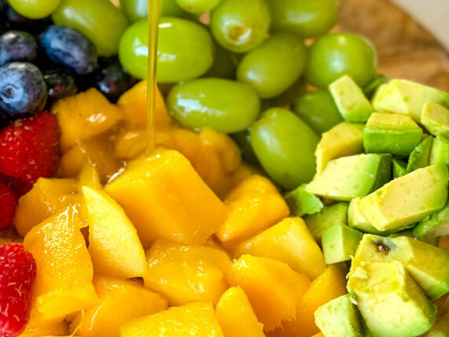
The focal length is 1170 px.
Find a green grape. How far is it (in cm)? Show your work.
Position in the image: (171, 51)
Opposite edges: (119, 49), (213, 50)
Span in the image = √((213 - 119)² + (50 - 49)²) = 94 px
Physical span ≈ 2.5 cm
Depth = focal length · physical span / span in the image = 1170 · 2.5 / 94 = 31.1 cm
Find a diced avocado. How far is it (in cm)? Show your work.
Position in the image: (406, 198)
Opposite edges: (365, 218), (447, 179)
Span in the image = √((447 - 365)² + (218 - 179)²) = 91 px
Physical span ≈ 2.2 cm
Depth = focal length · physical span / span in the image = 1170 · 2.2 / 91 = 28.3 cm
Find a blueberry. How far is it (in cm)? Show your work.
Position in the image: (69, 49)
Opposite edges: (42, 32), (97, 67)
Span in the image = √((97 - 42)² + (67 - 32)²) = 65 px
Physical span ≈ 1.8 cm
Depth = focal length · physical span / span in the image = 1170 · 1.8 / 65 = 32.4 cm
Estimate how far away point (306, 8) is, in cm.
32.4
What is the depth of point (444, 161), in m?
0.285
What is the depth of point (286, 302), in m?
0.281
